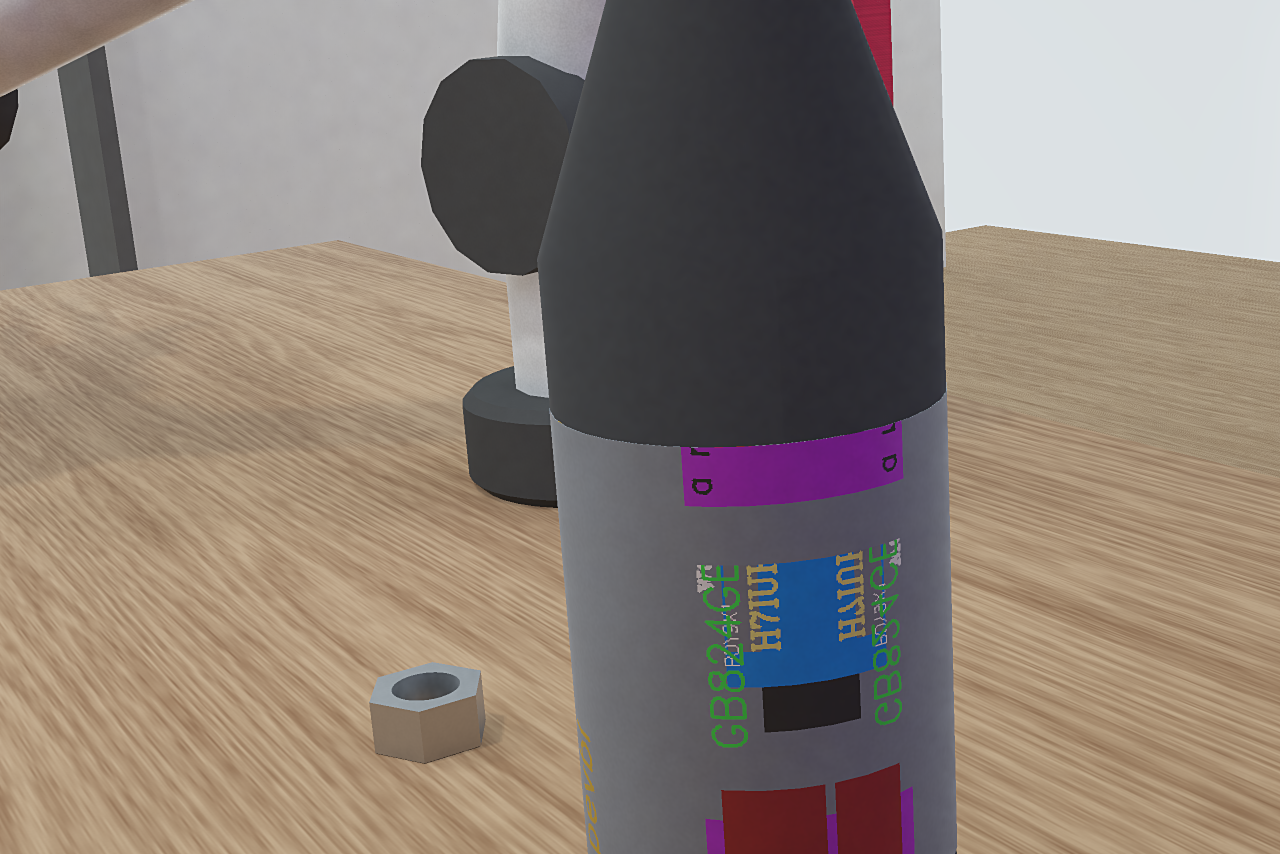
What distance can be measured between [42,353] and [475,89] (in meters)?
0.450

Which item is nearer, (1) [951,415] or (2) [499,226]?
(2) [499,226]

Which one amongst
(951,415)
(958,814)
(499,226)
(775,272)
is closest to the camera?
(775,272)

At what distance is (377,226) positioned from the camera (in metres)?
4.139

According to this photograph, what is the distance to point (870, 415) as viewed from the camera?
23.1 cm

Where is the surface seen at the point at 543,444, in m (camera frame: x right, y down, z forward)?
(-0.033, 0.006, 0.576)

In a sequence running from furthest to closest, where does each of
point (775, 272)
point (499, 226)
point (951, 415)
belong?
point (951, 415) > point (499, 226) > point (775, 272)

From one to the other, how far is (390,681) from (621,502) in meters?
0.194

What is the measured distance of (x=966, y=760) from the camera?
1.255ft

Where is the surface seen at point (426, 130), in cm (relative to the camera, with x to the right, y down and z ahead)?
(-7.4, -10.3, 58.3)

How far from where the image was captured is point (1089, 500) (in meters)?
0.553

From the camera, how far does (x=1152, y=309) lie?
4841 mm

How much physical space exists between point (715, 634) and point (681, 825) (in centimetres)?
3.1

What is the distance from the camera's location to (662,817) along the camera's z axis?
0.812 ft

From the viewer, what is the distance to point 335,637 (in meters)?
0.482

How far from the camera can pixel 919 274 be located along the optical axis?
233 mm

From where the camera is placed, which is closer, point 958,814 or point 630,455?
point 630,455

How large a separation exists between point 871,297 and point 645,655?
0.060 meters

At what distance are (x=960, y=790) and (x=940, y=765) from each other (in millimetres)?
120

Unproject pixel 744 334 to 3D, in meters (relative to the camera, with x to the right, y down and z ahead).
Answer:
(0.014, -0.012, 0.223)

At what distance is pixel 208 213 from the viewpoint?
3825 mm
